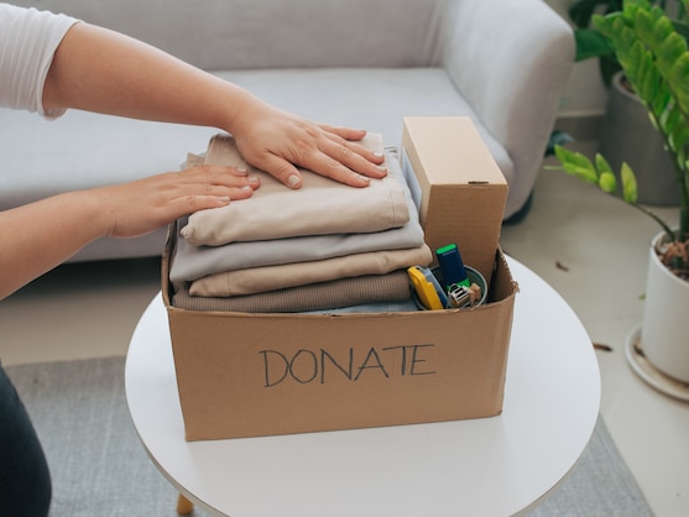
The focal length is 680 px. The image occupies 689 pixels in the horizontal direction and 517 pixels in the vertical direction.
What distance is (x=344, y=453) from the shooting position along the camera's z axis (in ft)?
2.51

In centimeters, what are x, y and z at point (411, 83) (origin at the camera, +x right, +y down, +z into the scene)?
(18, -47, 182)

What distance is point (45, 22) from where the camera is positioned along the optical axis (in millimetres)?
861

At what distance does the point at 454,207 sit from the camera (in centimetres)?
78

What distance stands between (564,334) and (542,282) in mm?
119

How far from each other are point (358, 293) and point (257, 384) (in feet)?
0.46

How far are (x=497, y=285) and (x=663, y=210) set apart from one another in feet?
4.86

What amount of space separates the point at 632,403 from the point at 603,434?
0.42 feet

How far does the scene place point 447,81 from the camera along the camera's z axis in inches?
72.8

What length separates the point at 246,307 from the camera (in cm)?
69

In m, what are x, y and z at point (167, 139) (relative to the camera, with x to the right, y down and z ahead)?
(-0.40, -0.27, 1.56)

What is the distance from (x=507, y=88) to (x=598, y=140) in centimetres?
101

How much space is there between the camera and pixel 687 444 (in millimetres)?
1354

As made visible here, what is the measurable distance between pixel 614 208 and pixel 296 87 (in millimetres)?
1014

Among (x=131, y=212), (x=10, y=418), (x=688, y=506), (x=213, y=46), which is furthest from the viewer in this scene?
(x=213, y=46)

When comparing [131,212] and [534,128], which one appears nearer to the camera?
[131,212]

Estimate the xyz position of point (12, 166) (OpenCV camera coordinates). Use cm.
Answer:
(-71, -20, 145)

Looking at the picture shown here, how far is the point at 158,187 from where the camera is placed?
80 cm

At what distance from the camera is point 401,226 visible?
2.39 feet

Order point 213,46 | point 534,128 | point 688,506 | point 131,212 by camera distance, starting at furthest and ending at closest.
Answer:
point 213,46 > point 534,128 > point 688,506 > point 131,212

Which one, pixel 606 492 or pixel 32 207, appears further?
pixel 606 492

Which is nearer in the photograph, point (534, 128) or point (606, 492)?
point (606, 492)

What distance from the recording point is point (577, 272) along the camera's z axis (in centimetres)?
179
